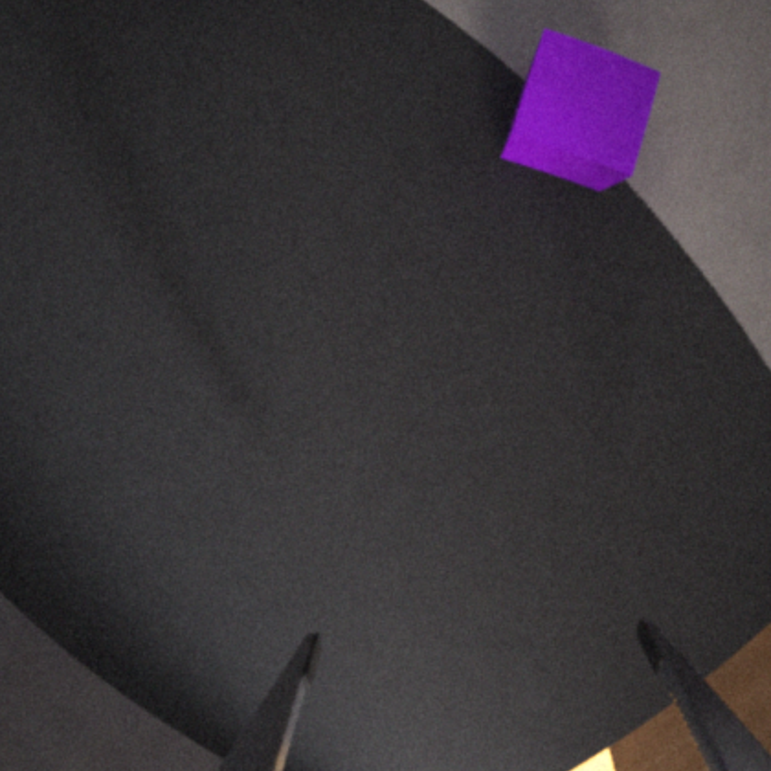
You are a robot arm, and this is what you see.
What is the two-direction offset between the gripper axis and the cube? right by 0.8 inches / up by 5.5 inches
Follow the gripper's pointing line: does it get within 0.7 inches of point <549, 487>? no
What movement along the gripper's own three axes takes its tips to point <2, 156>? left by 7.1 inches / up by 6.5 inches / forward by 1.5 inches
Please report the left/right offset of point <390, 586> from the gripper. left by 1.2 inches
